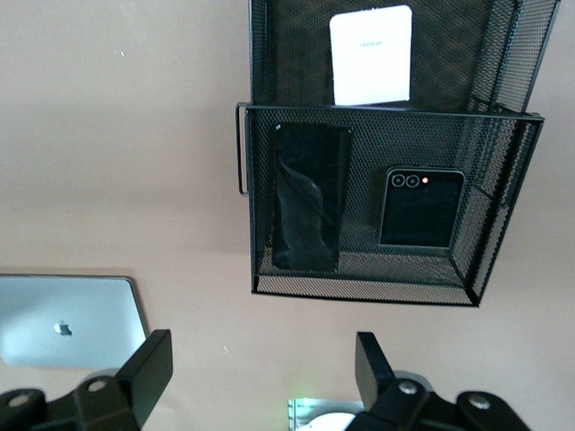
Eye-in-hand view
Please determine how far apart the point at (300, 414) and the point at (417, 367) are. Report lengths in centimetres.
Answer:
That's roughly 25.8 centimetres.
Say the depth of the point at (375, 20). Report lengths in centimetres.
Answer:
About 31.7 centimetres from the camera.
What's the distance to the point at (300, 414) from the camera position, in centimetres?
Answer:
Roughly 70.4 centimetres from the viewpoint.
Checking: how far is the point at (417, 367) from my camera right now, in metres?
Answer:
I'd estimate 0.626 metres.
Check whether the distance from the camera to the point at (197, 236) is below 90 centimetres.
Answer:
yes
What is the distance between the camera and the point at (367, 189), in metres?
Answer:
About 0.355 metres.
